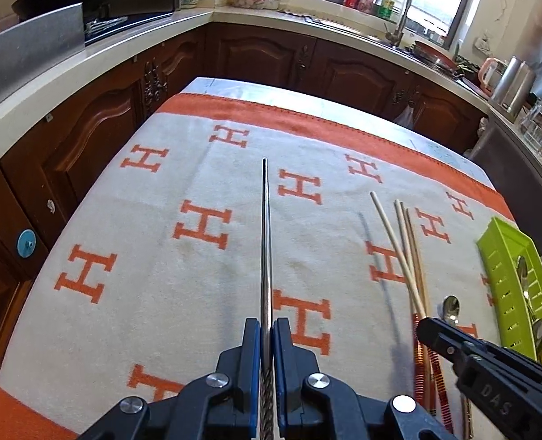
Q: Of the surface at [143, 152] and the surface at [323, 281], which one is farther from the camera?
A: the surface at [143, 152]
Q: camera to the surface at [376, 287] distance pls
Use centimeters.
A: 22.2 centimeters
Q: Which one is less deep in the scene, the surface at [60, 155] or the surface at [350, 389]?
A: the surface at [350, 389]
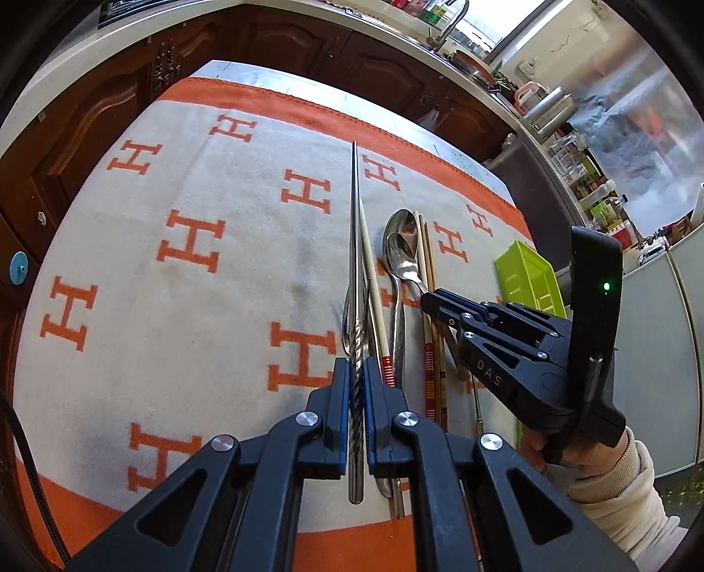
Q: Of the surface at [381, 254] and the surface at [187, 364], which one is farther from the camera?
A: the surface at [381, 254]
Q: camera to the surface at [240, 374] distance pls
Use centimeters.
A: 15.0 centimeters
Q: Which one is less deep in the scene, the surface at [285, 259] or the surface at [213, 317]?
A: the surface at [213, 317]
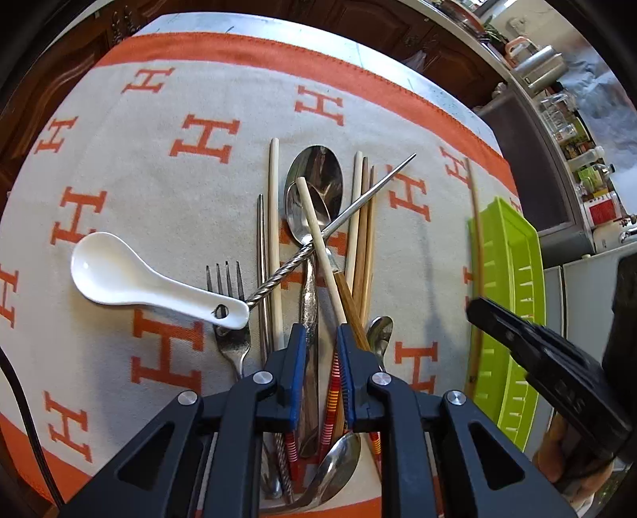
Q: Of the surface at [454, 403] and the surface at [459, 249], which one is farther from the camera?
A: the surface at [459, 249]
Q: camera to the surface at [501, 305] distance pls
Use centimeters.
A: 16.8 centimeters
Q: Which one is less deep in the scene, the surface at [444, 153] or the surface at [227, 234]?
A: the surface at [227, 234]
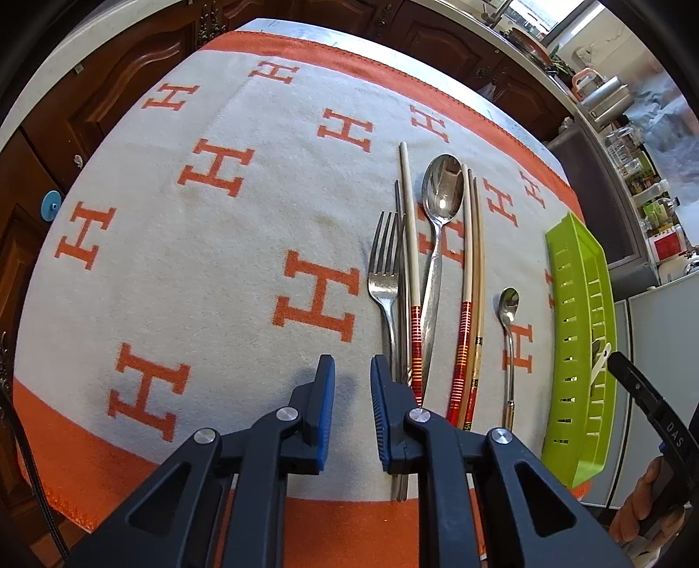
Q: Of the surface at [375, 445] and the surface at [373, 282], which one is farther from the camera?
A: the surface at [373, 282]
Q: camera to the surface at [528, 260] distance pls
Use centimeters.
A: 23.2 centimeters
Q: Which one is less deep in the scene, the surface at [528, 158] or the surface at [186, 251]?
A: the surface at [186, 251]
